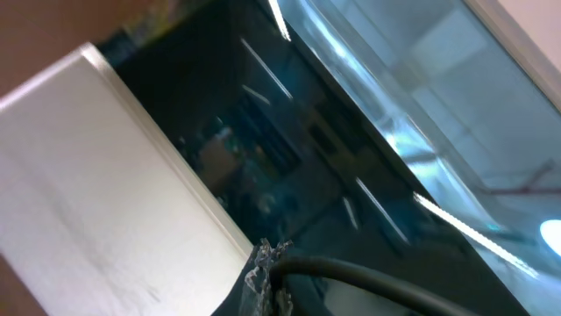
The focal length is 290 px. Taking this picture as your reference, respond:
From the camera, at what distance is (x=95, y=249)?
0.58 meters

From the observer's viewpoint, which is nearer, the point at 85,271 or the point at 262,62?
the point at 85,271

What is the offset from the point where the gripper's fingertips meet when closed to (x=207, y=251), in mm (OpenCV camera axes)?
(-158, 166, 515)

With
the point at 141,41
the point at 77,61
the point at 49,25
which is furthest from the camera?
the point at 141,41

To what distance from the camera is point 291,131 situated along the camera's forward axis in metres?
1.86

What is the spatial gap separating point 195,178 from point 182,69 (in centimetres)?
135.3

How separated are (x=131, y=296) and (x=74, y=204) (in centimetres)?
22.1

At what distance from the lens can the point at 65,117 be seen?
0.59 metres

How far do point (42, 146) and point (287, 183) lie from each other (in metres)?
1.36

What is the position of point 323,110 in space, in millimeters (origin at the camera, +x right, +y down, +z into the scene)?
(285, -324, 1909)

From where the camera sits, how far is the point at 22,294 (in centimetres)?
54.7

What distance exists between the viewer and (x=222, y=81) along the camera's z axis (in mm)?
1811

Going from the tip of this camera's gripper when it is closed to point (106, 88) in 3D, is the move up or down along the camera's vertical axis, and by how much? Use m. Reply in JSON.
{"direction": "up", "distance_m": 0.185}

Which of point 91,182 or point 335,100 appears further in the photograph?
point 335,100

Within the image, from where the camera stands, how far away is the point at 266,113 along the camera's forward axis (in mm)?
1844

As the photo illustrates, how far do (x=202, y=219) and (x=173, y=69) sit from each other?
55.89 inches

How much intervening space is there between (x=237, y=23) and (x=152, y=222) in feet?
5.33

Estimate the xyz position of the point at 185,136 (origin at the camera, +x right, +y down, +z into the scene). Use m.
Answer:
(-0.584, -0.134, 1.733)

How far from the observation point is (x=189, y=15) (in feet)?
5.91

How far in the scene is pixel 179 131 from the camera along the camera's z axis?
1.73 metres

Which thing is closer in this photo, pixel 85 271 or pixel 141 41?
pixel 85 271

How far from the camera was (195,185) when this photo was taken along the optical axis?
623mm

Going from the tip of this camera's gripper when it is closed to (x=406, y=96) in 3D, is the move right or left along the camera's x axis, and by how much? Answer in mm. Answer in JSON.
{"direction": "right", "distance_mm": 779}

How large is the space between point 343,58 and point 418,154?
0.79 m

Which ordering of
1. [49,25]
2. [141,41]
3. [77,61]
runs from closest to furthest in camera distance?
[49,25] → [77,61] → [141,41]

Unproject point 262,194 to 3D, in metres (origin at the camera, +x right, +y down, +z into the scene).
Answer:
(-0.117, 0.224, 1.782)

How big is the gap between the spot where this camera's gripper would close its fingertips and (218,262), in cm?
56.6
